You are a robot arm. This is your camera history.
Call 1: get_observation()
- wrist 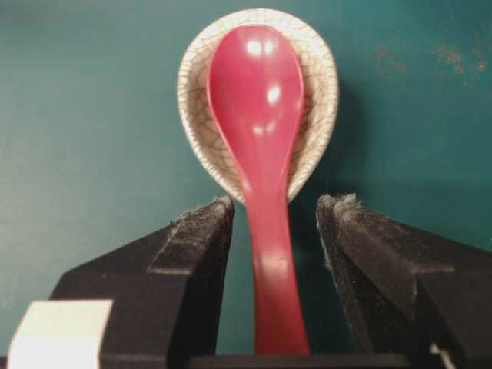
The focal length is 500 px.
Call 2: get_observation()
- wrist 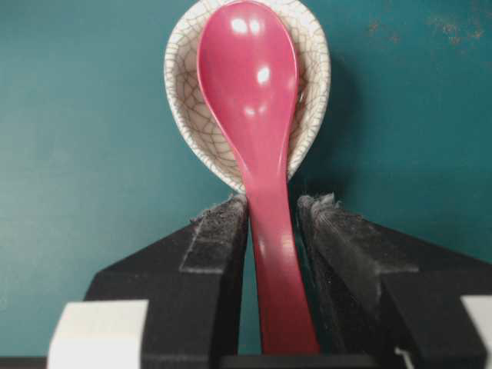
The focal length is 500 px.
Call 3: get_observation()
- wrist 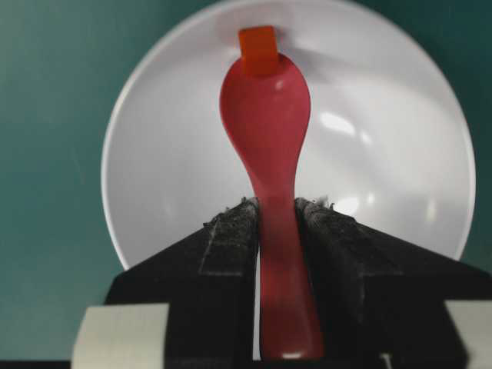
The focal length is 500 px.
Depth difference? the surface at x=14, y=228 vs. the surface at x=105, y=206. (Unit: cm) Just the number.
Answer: 7.7
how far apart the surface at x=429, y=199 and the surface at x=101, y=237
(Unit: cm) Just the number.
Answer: 18.1
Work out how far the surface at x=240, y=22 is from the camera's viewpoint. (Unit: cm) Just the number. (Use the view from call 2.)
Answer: 19.7
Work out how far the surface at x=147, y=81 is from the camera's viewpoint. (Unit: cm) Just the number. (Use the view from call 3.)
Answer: 21.1
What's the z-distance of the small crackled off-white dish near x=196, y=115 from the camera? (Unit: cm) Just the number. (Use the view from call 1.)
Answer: 19.5
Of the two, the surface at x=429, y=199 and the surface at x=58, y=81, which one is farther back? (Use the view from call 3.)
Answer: surface at x=58, y=81
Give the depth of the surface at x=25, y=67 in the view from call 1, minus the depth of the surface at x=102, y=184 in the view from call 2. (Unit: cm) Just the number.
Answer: 3.8
